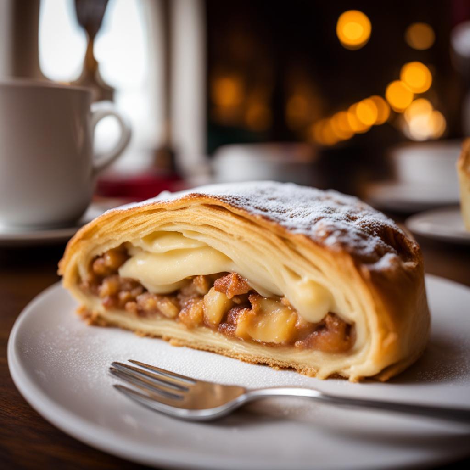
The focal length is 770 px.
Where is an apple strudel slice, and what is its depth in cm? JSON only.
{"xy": [259, 277], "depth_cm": 25.3}
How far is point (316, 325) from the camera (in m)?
0.247
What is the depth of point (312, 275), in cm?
23.9
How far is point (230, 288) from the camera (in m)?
0.259
